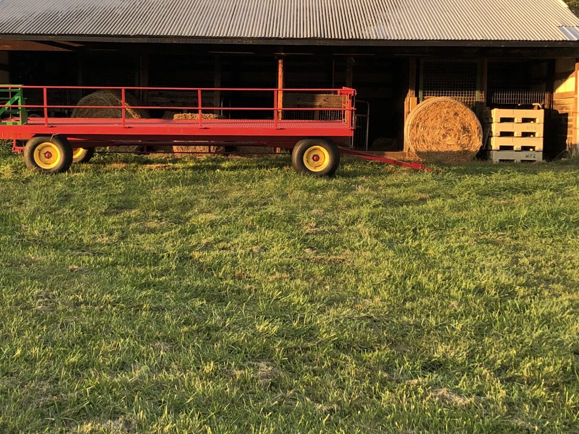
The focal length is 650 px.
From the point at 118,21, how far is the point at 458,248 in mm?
9965

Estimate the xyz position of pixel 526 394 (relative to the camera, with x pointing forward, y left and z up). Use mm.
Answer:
(3897, -1370, -1016)

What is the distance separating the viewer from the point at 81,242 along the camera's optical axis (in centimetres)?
746

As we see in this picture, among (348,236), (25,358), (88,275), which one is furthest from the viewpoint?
(348,236)

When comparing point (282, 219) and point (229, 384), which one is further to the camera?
point (282, 219)

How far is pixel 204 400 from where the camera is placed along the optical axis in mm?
3653

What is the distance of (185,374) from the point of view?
3951mm

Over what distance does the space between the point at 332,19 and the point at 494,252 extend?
9.22 meters

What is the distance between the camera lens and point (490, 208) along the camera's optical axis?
30.8 feet

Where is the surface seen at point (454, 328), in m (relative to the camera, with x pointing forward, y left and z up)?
(4.88, -1.20, -0.80)

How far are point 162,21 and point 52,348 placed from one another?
11.4 meters

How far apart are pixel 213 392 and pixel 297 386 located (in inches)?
19.7

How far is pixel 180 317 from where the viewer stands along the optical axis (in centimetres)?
496

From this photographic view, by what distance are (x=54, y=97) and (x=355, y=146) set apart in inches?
301

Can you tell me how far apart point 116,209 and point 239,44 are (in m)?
5.76

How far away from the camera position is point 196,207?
30.5 feet

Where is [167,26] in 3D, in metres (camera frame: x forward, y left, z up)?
(13.81, 2.65, 4.15)

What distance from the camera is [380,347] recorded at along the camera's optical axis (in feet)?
14.8

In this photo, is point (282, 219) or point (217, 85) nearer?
point (282, 219)

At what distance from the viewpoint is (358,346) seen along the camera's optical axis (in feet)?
14.9

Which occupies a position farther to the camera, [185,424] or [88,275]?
[88,275]

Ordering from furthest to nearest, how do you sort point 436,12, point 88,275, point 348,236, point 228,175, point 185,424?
point 436,12, point 228,175, point 348,236, point 88,275, point 185,424

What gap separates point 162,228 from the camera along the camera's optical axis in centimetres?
815
